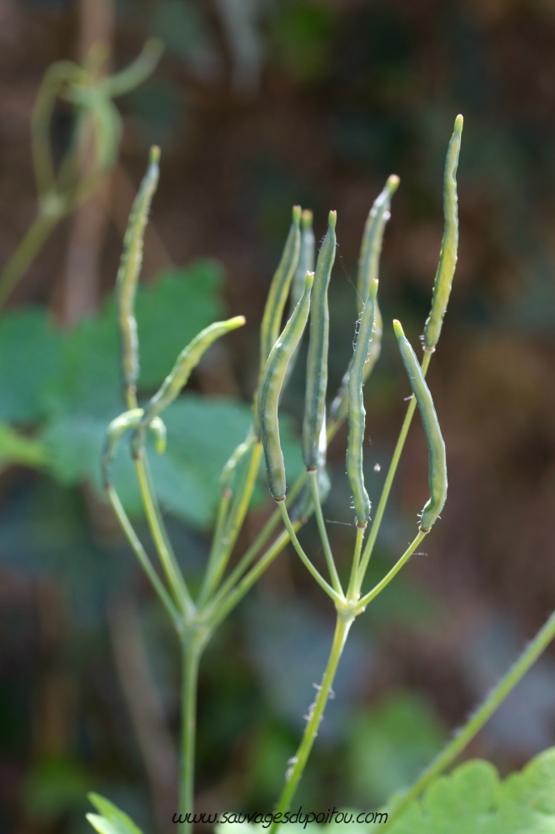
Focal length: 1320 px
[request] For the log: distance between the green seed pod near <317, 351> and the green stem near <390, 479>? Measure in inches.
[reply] 0.9 in
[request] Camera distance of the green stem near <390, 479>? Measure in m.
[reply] 0.198 m
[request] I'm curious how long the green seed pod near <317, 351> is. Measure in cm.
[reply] 3.9 cm
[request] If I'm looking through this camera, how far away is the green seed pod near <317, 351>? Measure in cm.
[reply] 19.9 cm
